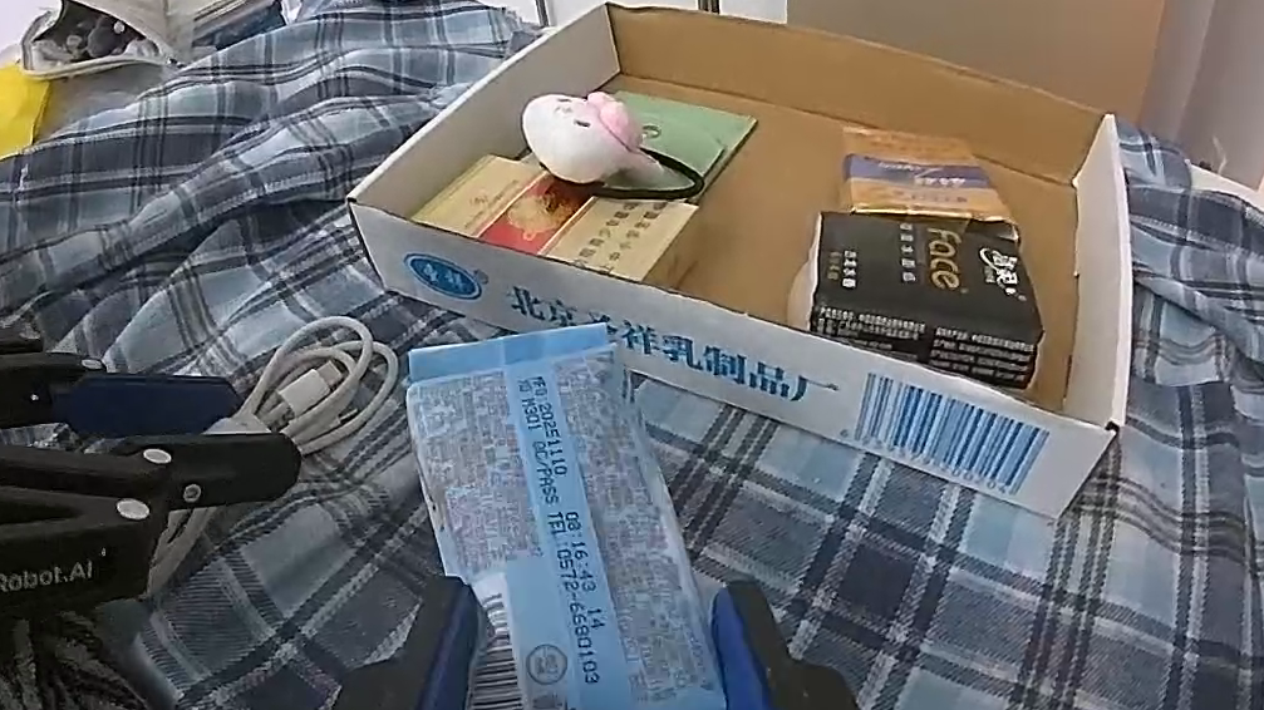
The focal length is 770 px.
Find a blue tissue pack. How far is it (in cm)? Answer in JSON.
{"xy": [564, 556], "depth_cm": 11.6}
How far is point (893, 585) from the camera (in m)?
0.18
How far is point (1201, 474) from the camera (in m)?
0.18
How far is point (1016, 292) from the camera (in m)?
0.18
